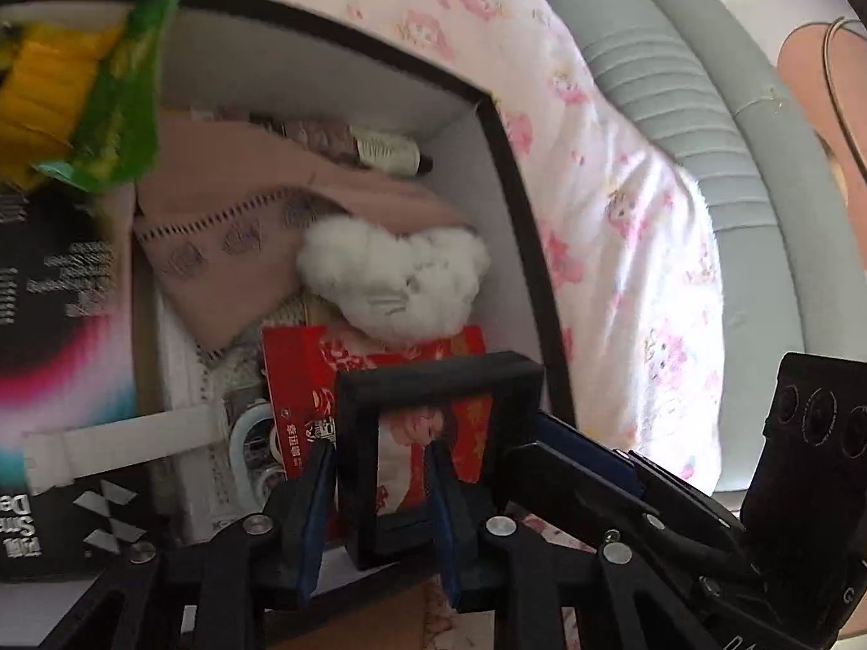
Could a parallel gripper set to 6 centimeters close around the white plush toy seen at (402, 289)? yes
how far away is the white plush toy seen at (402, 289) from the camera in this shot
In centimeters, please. 16.1
